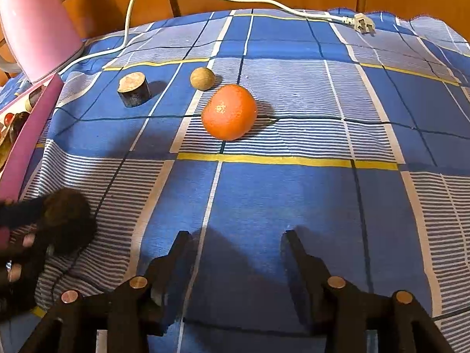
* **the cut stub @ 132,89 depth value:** 20.8 cm
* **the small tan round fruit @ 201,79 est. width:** 2.3 cm
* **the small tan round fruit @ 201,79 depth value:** 21.4 cm
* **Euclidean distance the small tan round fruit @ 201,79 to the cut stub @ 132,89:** 6.9 cm
